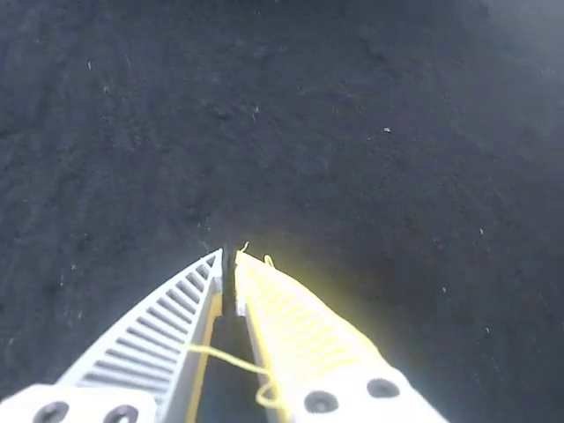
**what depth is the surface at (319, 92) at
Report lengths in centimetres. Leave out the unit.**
21.0

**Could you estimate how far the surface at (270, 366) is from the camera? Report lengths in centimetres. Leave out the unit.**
8.5

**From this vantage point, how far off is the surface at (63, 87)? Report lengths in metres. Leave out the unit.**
0.176

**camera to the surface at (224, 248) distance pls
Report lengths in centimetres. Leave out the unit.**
16.7

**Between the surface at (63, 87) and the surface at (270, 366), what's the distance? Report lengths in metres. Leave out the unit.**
0.154

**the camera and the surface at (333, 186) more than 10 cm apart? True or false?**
true

